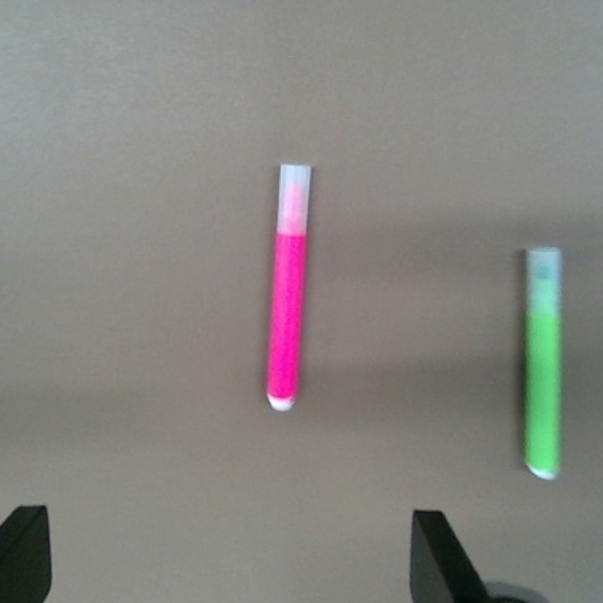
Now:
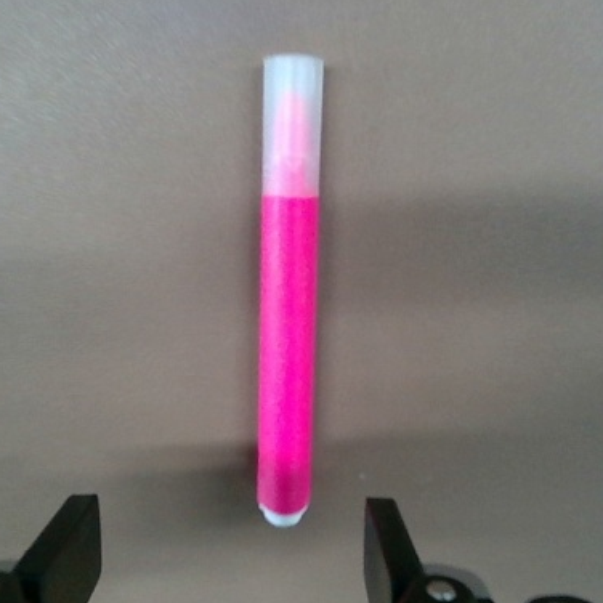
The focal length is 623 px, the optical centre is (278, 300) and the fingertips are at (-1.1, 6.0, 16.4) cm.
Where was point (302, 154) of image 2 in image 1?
[298, 213]
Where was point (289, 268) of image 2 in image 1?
[290, 271]
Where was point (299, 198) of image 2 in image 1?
[296, 235]
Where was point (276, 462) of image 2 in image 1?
[278, 375]
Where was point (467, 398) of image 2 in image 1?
[381, 343]
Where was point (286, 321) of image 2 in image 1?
[287, 299]
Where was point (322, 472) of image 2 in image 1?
[303, 381]
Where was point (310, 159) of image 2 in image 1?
[302, 215]
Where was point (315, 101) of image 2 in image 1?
[306, 186]
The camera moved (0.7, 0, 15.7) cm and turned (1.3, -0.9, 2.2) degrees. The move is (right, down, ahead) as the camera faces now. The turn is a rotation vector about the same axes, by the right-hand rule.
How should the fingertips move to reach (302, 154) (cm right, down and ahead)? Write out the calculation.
In image 1: (298, 213)
Lens distortion: small
With the camera's turn undone = (298, 213) rotated by (-1.3, 0.9, -2.2) degrees = (305, 226)
Shift in y = 226 - 154 = 72 px
Pixels from centre = 226 - 300 = -74 px
Depth = (focal length * move down - pixels from centre * move ahead) / shift = (623 * 0 - (-74) * 15.7) / 72 = (0 - (-1161.8)) / 72 = 1161.8 / 72 = 16.1 cm
Right of the camera = (x - centre x) * depth / focal length = (302 - 278) * 16.1 / 623 = 0.6 cm
Down from the camera = (y - centre y) * depth / focal length = (154 - 300) * 16.1 / 623 = -3.8 cm
Offset = (right, down, depth) - fingertips = (0.6, -3.8, 16.1) - (-1.1, 6.0, 16.4) = (1.7, -9.8, -0.3) cm
Between the fingers? no
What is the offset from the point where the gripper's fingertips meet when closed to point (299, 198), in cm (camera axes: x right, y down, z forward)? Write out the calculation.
In image 1: (296, 235)
Lens distortion: small
With the camera's turn undone = (296, 235) rotated by (-1.3, 0.9, -2.2) degrees = (304, 248)
Shift in y = 248 - 198 = 50 px
Pixels from centre = 248 - 300 = -52 px
Depth = (focal length * move down - pixels from centre * move ahead) / shift = (623 * 0 - (-52) * 15.7) / 50 = (0 - (-816.4)) / 50 = 816.4 / 50 = 16.3 cm
Right of the camera = (x - centre x) * depth / focal length = (299 - 278) * 16.3 / 623 = 0.5 cm
Down from the camera = (y - centre y) * depth / focal length = (198 - 300) * 16.3 / 623 = -2.7 cm
Offset = (right, down, depth) - fingertips = (0.5, -2.7, 16.3) - (-1.1, 6.0, 16.4) = (1.6, -8.7, -0.1) cm
Between the fingers? no
